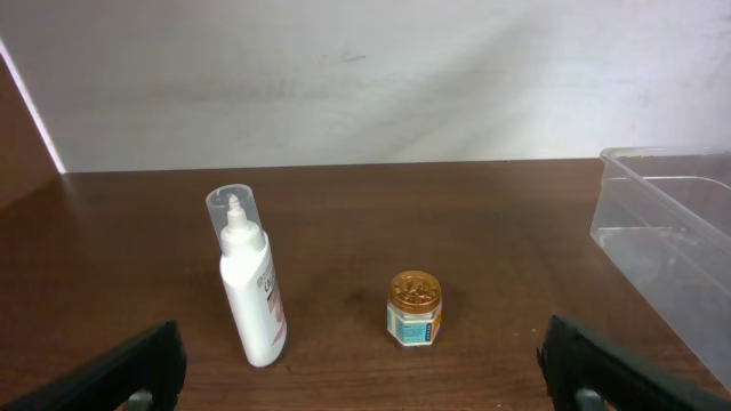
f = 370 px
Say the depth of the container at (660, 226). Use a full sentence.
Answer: The estimated depth of the container at (660, 226) from the camera is 0.308 metres.
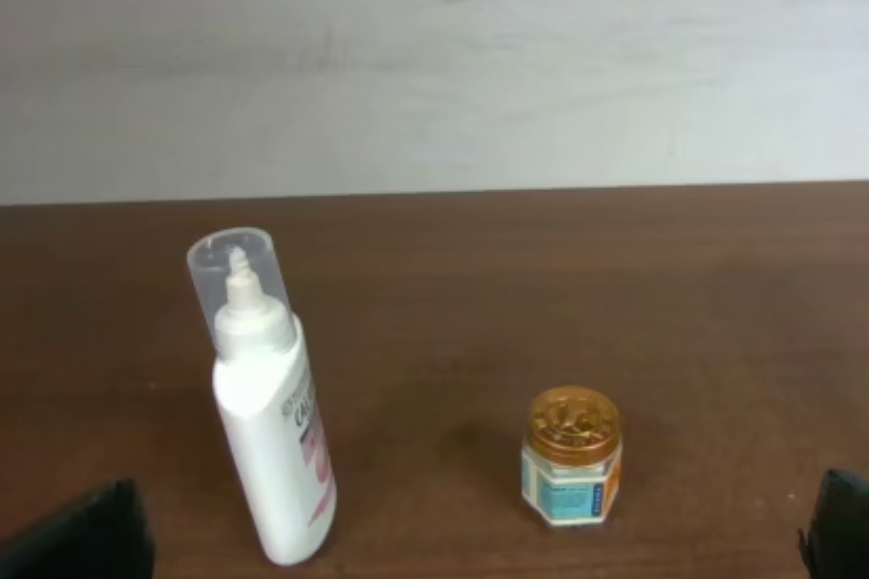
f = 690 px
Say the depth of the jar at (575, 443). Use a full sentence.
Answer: The estimated depth of the jar at (575, 443) from the camera is 0.279 metres.
